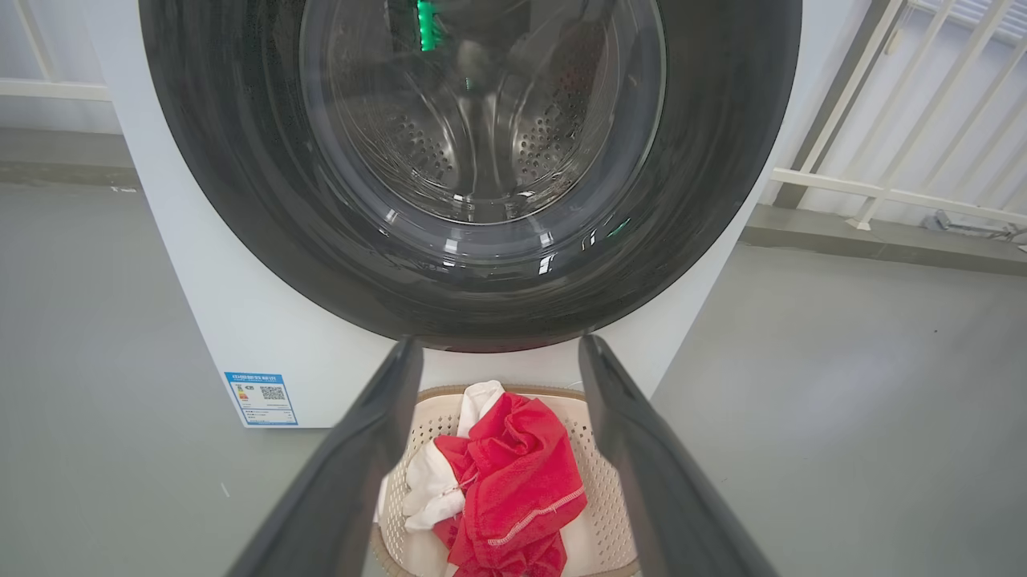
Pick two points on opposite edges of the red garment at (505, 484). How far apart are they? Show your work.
True span ≈ 15.0 cm
Edges: (460, 484), (582, 484)
Span in the image = 582 - 460 = 122 px
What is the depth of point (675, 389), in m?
0.81
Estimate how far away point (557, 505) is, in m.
0.46
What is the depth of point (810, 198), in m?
1.60
